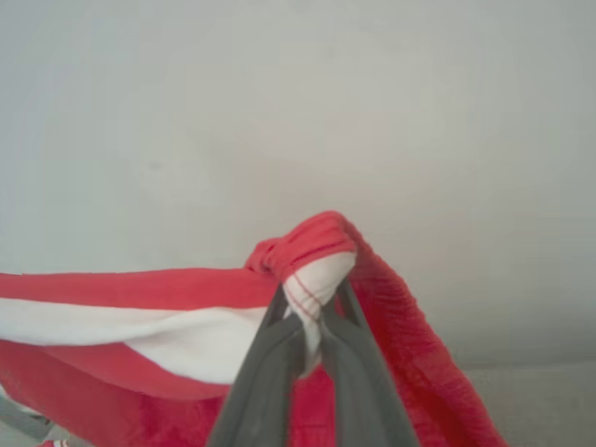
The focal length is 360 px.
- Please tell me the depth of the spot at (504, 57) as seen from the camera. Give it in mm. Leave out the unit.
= 243
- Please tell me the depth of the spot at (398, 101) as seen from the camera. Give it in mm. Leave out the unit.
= 284
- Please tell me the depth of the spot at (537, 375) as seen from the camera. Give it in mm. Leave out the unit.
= 259
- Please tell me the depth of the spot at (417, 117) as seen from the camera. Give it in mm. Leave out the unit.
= 284
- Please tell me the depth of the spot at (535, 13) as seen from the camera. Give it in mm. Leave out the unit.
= 224
